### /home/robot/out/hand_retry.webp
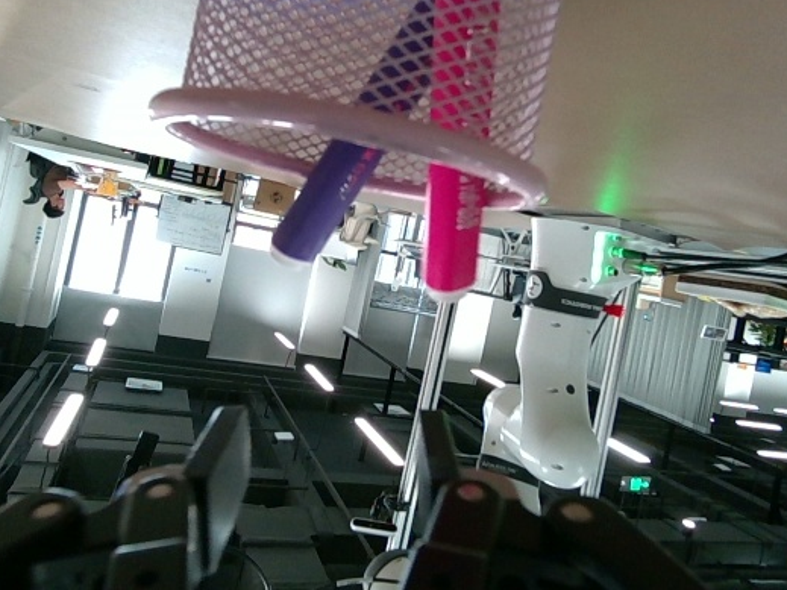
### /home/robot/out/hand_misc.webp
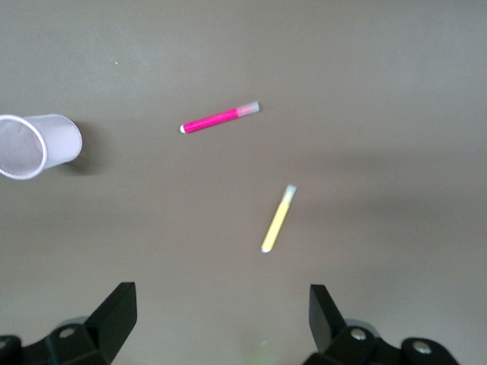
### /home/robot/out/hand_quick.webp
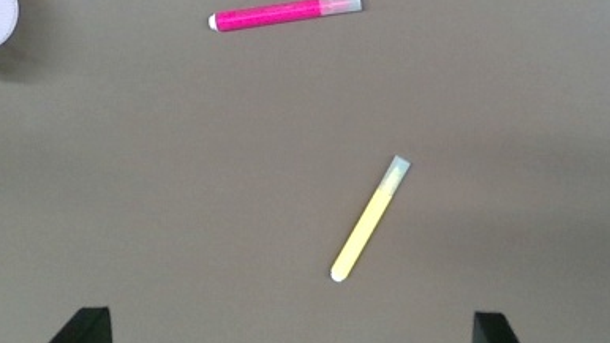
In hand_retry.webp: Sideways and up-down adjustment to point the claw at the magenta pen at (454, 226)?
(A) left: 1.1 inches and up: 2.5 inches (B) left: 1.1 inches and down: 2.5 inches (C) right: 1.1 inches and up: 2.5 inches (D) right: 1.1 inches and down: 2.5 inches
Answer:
C
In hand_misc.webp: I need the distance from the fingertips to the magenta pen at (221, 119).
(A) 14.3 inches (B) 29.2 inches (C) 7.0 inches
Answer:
A
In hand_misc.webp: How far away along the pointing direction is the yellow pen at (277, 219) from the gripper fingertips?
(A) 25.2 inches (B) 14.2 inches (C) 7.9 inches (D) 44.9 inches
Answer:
B
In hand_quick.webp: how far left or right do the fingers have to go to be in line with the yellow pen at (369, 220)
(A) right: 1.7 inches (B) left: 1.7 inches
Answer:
A
